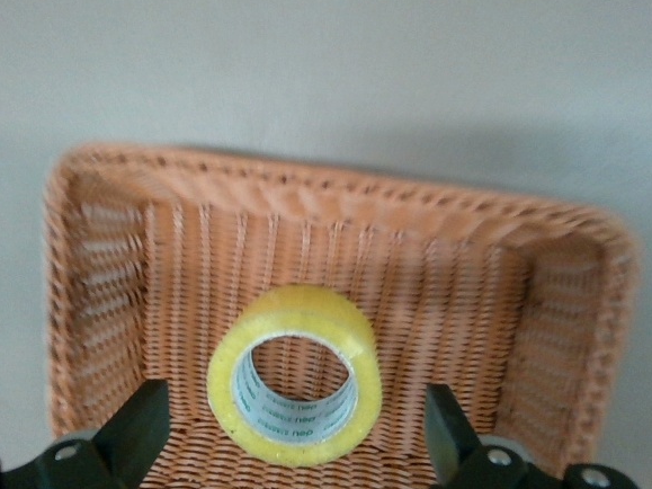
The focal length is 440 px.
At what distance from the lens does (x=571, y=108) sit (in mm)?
291

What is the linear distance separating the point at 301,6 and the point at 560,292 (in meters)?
0.257

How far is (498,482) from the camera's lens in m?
0.096

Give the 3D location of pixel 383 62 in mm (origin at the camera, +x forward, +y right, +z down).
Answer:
(295, 39, -124)

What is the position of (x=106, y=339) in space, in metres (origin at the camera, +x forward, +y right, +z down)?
(0.316, -0.160, 0.069)

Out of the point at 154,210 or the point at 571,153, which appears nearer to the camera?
the point at 571,153

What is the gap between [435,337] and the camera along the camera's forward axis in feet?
1.084

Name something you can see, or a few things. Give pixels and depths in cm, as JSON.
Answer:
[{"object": "tape", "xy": [296, 391], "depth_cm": 34.9}]

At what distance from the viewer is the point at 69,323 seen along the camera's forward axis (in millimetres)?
283

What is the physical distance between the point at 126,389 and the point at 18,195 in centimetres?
17.2

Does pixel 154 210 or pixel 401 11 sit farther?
pixel 154 210

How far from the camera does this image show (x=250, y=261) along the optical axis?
13.00 inches

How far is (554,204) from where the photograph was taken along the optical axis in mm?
254

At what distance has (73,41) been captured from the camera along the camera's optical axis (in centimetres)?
30.9

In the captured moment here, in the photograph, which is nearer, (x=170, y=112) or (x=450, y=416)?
(x=450, y=416)

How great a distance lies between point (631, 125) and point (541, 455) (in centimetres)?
23.0

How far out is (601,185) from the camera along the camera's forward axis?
0.980 ft

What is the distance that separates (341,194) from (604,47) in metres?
0.200
